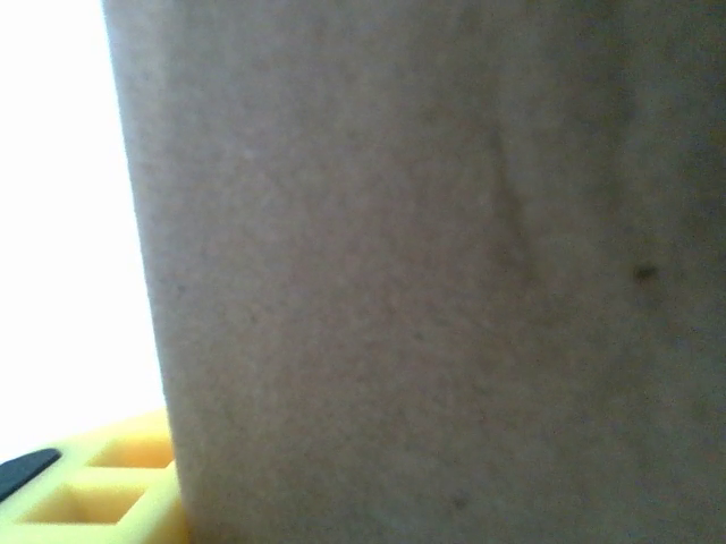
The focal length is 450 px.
pixel (45, 492) distance from lens (metres): 0.055
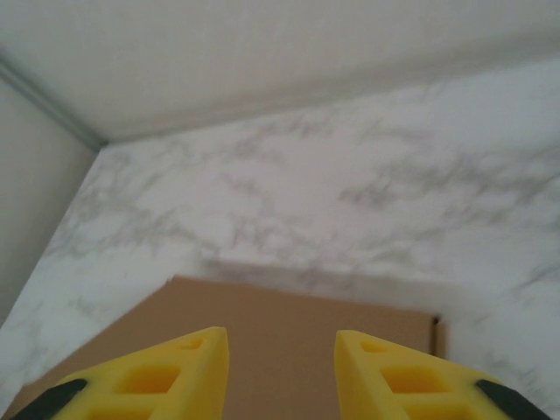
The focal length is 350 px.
pixel (41, 17) distance from lens (metres): 0.515
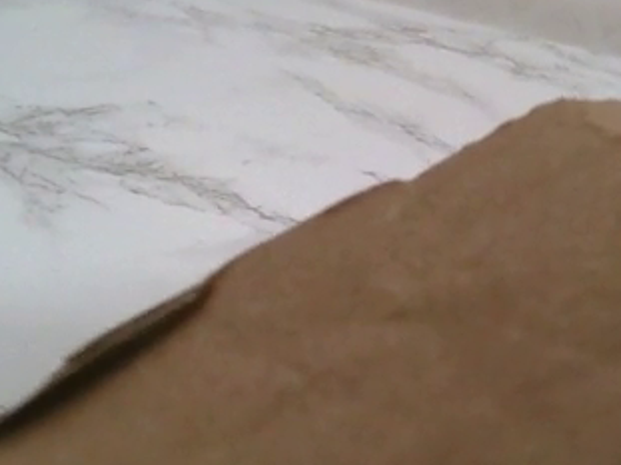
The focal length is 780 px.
pixel (196, 54) distance from lens (metres): 0.381
